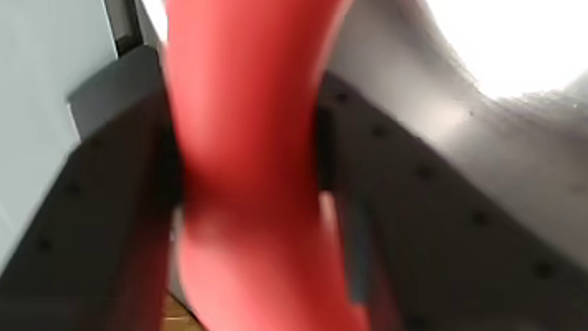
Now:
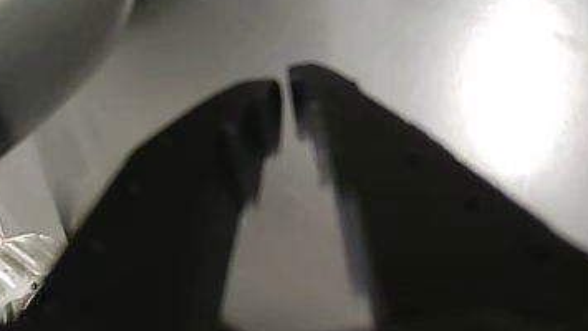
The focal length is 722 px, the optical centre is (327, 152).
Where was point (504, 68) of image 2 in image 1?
out of view
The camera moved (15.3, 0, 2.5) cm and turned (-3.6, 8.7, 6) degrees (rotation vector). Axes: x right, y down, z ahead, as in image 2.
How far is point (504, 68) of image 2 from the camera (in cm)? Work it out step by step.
Match in image 1: out of view, so can't triangulate
Depth ≈ 14.1 cm
